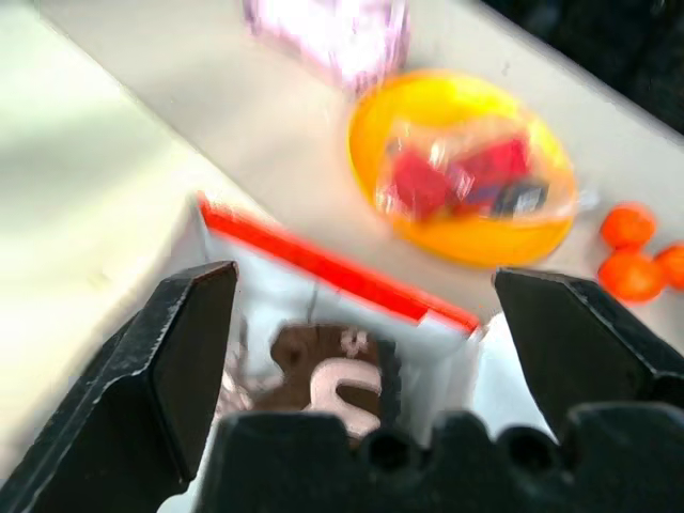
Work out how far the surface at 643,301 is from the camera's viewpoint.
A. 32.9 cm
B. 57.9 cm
A. 32.9 cm

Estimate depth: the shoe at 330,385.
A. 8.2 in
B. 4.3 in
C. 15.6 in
A. 8.2 in

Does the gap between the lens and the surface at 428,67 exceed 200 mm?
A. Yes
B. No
A. Yes

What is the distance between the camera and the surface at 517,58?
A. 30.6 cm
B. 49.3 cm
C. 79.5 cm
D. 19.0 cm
B. 49.3 cm

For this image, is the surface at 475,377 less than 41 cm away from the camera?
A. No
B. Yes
B. Yes

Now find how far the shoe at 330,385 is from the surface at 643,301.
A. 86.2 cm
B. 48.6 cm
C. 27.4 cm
C. 27.4 cm

